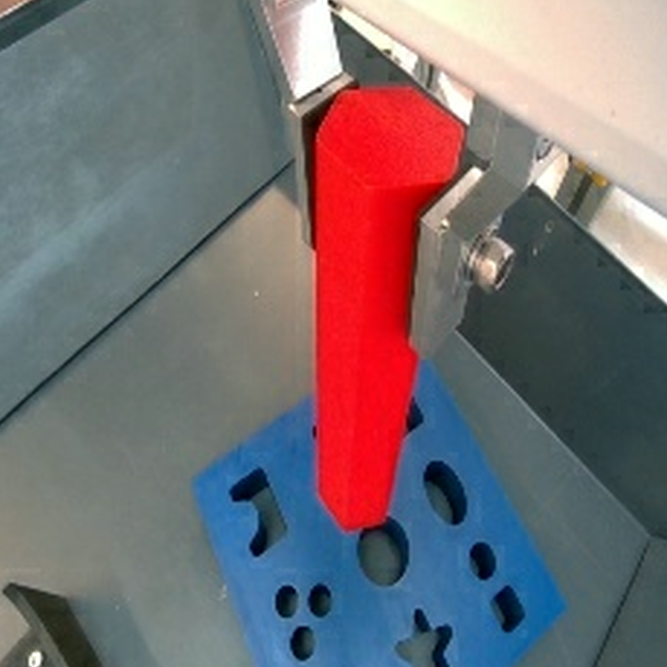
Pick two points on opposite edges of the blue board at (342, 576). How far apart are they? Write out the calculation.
Physical size ≈ 23.5 cm
Opposite edges: (239, 613), (516, 516)
Apparent size = √((516 - 239)² + (613 - 516)²) = 293 px
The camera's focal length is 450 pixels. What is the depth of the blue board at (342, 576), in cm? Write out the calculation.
Depth = focal length · physical size / apparent size = 450 · 23.5 / 293 = 36.1 cm
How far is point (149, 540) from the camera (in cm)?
41.4
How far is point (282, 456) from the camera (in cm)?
39.5
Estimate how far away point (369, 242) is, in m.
0.123
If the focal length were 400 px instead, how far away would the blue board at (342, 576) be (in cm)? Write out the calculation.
Depth = focal length · physical size / apparent size = 400 · 23.5 / 293 = 32.1 cm
